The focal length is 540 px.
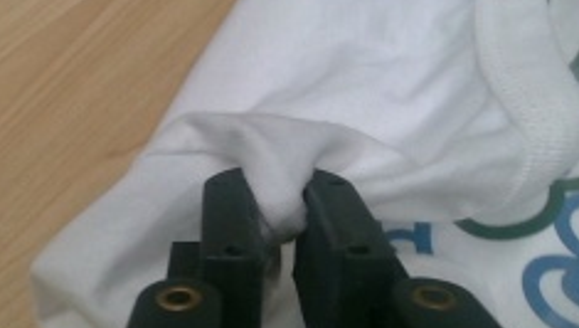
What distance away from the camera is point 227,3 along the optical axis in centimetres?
18.1

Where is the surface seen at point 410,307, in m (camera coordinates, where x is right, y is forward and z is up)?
(0.015, 0.070, -0.018)

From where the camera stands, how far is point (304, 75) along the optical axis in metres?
0.133

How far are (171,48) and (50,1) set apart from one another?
5.2 cm

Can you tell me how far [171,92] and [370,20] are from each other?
6.3 cm

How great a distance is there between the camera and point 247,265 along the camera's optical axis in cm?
7.5

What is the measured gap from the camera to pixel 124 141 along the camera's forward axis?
6.15 inches

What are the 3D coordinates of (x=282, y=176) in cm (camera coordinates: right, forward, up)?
(-0.2, 10.1, -0.2)

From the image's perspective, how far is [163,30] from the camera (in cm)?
17.6

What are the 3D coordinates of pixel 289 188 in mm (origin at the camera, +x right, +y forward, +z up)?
(0, 100, -5)

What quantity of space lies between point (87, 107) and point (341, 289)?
4.61 inches

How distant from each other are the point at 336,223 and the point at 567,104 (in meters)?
0.071

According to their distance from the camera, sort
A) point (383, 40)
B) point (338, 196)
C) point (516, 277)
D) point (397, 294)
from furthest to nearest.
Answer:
1. point (383, 40)
2. point (516, 277)
3. point (338, 196)
4. point (397, 294)

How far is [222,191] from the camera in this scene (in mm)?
96

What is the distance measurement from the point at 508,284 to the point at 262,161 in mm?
57

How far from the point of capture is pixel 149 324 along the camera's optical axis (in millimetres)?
64

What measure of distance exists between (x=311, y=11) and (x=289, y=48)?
13mm

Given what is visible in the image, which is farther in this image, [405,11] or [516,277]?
[405,11]

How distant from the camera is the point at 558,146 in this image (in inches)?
4.84

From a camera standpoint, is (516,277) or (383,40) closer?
(516,277)

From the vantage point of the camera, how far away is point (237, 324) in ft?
0.247

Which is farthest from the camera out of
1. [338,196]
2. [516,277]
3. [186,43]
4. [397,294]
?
[186,43]

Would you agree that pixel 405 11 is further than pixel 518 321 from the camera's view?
Yes
